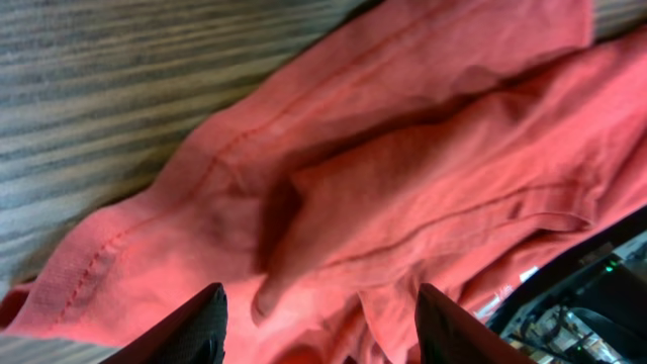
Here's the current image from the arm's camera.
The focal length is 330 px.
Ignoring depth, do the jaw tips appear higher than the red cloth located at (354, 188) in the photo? no
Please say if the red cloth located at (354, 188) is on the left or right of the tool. right
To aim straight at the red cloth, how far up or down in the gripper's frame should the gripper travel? 2.6 cm up
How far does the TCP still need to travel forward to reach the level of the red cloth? around 2.0 cm
